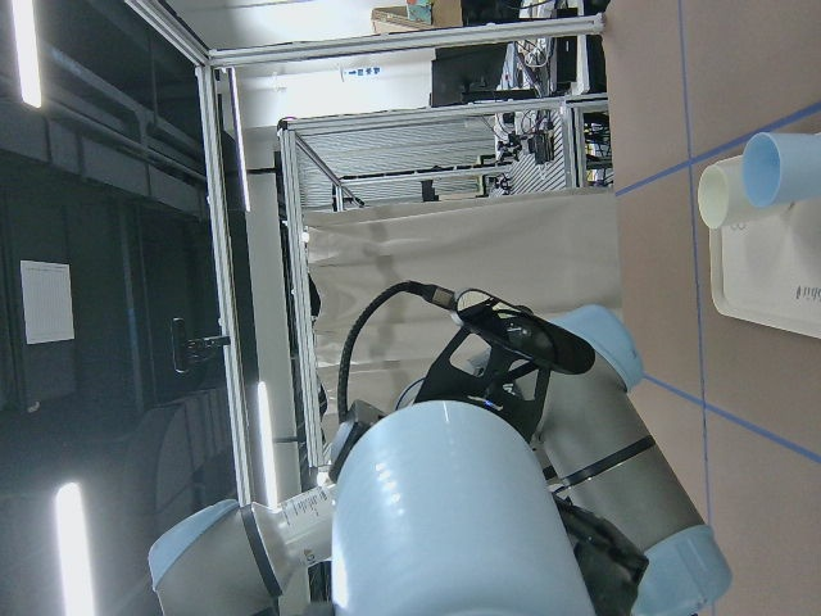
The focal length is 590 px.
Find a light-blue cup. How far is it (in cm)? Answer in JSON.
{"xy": [783, 161], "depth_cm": 57.7}
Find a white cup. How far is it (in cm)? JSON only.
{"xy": [725, 205], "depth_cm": 69.9}
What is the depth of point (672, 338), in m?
1.097
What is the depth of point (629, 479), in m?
0.416
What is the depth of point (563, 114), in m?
1.960
